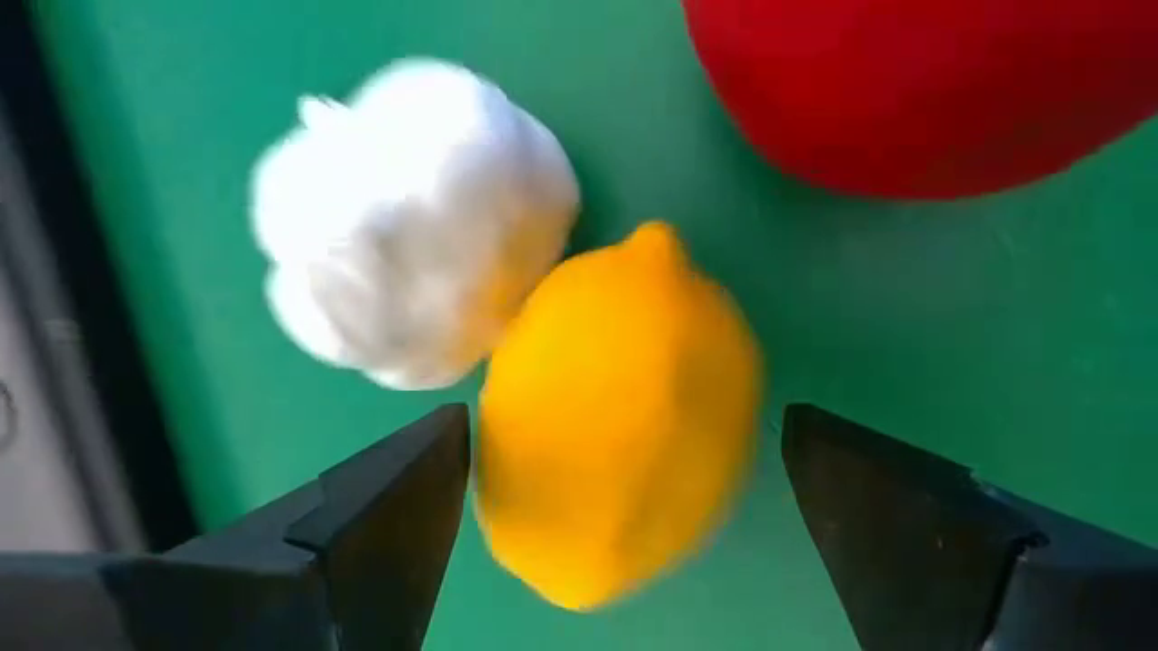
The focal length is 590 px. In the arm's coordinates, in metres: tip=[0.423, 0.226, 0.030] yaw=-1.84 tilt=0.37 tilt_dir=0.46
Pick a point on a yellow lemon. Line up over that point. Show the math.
Yellow lemon: at (621, 398)
Where the gripper would land: (638, 434)
Error right in the picture ~ 0.001 m
Error up in the picture ~ 0.011 m
Picture right, in the arm's axes = (cos(yaw), sin(yaw)) = (cos(-1.84), sin(-1.84)) = (-0.266, -0.964)
Picture up, in the arm's axes = (-sin(yaw), cos(yaw)) = (0.964, -0.266)
Move = error right * picture right + error up * picture up = 0.001 * (-0.266, -0.964) + 0.011 * (0.964, -0.266) = (0.010, -0.004) m
New position = tip + move = (0.423, 0.226) + (0.010, -0.004) = (0.433, 0.222) m
Length of the move = sqrt(0.010**2 + (-0.004)**2) = 0.011 m
Already lined up (within 0.02 m)? 0.011 < 0.02, so yes
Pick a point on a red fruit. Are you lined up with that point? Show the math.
Red fruit: at (901, 98)
Where the gripper would land: (638, 434)
Error right in the picture ~ 0.036 m
Error up in the picture ~ 0.049 m
Picture right, in the arm's axes = (cos(yaw), sin(yaw)) = (cos(-1.84), sin(-1.84)) = (-0.266, -0.964)
Picture up, in the arm's axes = (-sin(yaw), cos(yaw)) = (0.964, -0.266)
Move = error right * picture right + error up * picture up = 0.036 * (-0.266, -0.964) + 0.049 * (0.964, -0.266) = (0.038, -0.048) m
New position = tip + move = (0.423, 0.226) + (0.038, -0.048) = (0.461, 0.178) m
Length of the move = sqrt(0.038**2 + (-0.048)**2) = 0.061 m
Lined up (within 0.02 m)? 0.061 >= 0.02, so no
